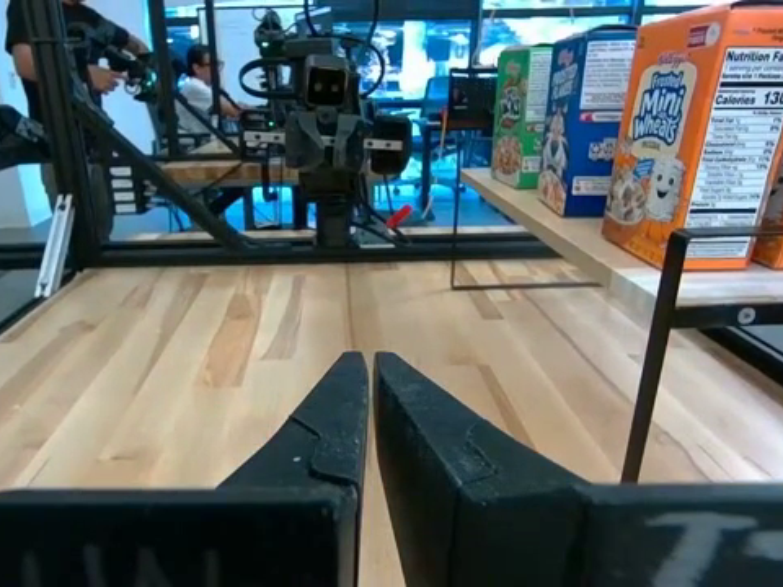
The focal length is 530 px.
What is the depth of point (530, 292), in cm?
64.3
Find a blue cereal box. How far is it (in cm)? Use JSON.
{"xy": [594, 54], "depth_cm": 34.0}
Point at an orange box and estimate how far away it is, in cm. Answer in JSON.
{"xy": [720, 64], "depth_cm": 23.0}
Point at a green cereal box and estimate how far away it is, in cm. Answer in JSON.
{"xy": [524, 62], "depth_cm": 45.9}
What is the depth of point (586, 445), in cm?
37.0
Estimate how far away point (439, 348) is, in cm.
51.5
